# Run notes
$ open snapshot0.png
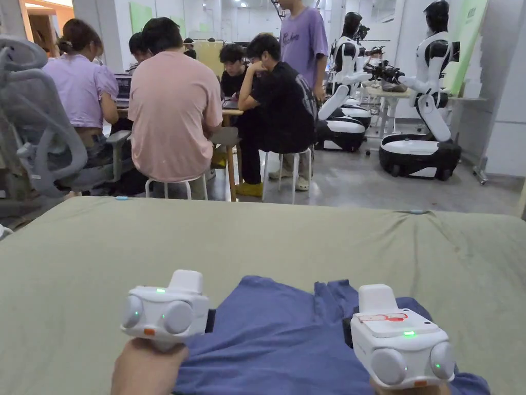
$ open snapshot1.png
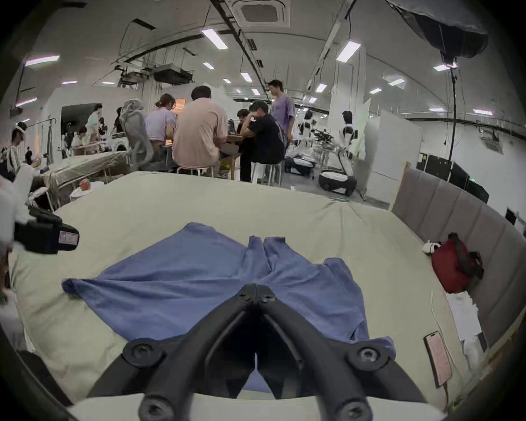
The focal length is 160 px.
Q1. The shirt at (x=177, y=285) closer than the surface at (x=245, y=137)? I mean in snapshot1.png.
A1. yes

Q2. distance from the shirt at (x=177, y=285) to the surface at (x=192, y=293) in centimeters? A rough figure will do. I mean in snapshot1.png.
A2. 4 centimeters

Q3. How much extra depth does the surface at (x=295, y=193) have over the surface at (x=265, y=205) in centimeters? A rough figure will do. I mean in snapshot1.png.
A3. 23 centimeters

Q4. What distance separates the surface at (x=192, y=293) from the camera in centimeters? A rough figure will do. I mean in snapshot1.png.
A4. 28 centimeters

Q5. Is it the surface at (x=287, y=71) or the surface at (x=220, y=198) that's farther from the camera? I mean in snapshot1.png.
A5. the surface at (x=287, y=71)

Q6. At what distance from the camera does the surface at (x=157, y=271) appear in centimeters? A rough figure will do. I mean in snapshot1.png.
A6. 30 centimeters

